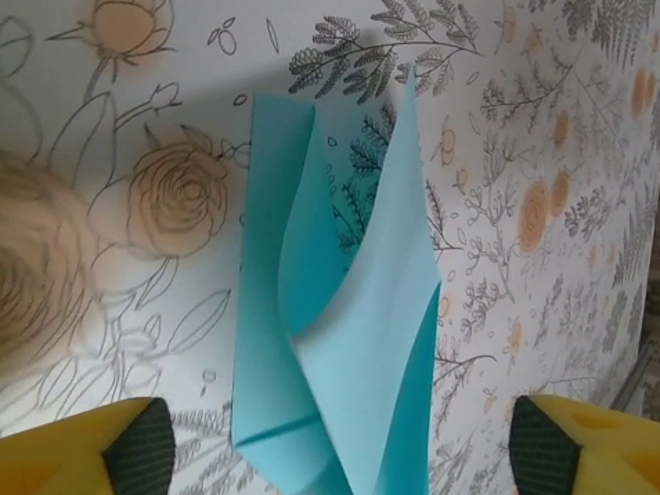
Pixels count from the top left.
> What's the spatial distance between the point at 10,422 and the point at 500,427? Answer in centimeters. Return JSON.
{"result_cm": 26.8}
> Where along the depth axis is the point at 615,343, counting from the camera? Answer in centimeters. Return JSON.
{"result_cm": 51.1}
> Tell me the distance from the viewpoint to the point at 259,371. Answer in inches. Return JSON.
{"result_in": 6.0}
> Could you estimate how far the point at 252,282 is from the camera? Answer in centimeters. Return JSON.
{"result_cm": 14.4}
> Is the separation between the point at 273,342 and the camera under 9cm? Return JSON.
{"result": false}
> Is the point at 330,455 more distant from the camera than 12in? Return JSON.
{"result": false}
